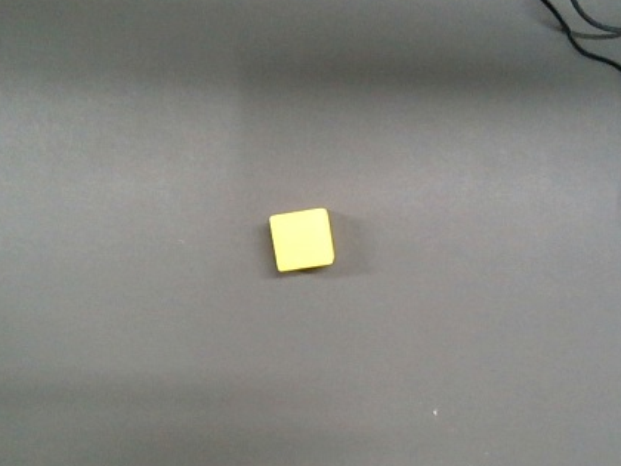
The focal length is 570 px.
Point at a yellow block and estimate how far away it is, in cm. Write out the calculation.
Position in the image: (302, 240)
Edge pixels: (274, 244), (331, 235)
Apparent size = √((331 - 274)² + (244 - 235)²) = 58 px
Real size ≈ 5.1 cm
Depth = focal length × real size / apparent size = 570 × 5.1 / 58 = 50.1 cm
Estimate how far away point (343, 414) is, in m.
0.570
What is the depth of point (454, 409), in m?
0.566
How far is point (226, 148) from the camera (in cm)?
54.8
